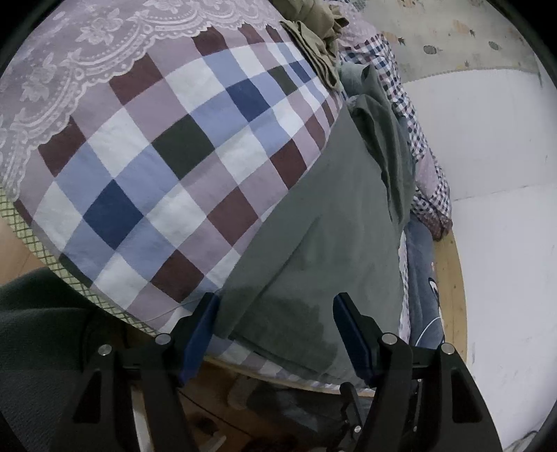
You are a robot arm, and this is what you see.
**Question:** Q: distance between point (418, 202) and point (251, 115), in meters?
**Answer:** I get 1.242 meters.

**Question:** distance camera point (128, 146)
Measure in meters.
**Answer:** I'd say 0.075 meters.

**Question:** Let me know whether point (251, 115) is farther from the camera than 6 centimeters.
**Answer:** Yes.

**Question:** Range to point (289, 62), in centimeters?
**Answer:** Point (289, 62) sits about 13.8 centimeters away.

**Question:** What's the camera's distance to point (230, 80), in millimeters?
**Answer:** Looks like 95 millimeters.

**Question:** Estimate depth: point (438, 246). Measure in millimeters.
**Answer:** The camera is 1190 millimeters from point (438, 246).

